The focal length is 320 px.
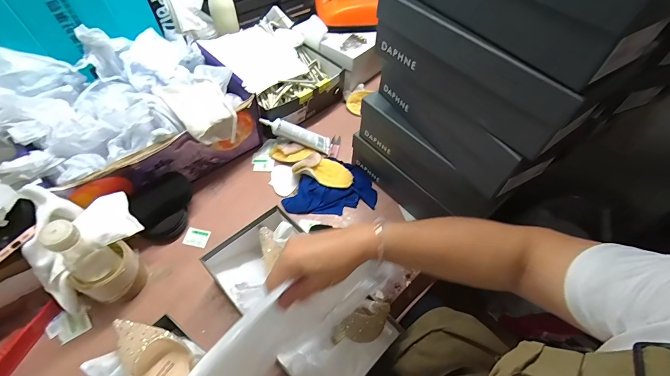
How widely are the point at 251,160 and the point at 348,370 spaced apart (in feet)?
1.573

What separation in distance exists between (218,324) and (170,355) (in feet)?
0.264

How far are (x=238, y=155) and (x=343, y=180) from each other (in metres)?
0.252

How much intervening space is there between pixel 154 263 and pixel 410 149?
504 millimetres

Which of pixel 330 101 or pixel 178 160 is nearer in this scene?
pixel 178 160

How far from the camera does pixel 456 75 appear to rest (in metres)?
0.405

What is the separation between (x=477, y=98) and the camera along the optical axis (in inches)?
15.69

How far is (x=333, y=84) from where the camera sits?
2.686ft

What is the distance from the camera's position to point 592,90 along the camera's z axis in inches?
13.14

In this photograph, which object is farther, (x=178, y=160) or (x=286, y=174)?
(x=286, y=174)

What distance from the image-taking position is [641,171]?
88.6cm

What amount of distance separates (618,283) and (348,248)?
23.4 cm

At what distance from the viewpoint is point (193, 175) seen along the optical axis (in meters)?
0.682

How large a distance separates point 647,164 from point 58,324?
1372 millimetres

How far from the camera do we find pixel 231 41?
885 millimetres

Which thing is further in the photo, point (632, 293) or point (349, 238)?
point (349, 238)

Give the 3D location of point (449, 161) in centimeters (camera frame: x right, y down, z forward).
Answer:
(18.3, -4.2, 51.1)

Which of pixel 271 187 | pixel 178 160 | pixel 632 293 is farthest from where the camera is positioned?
pixel 271 187

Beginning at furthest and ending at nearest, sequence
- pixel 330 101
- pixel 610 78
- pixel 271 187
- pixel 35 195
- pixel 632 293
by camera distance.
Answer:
1. pixel 330 101
2. pixel 271 187
3. pixel 35 195
4. pixel 610 78
5. pixel 632 293

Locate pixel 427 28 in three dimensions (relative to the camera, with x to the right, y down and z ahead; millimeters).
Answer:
(119, -205, 411)

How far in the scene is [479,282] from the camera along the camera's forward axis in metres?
0.380

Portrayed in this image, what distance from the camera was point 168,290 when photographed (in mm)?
575

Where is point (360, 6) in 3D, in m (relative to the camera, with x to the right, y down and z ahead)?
(0.066, -0.474, 0.838)
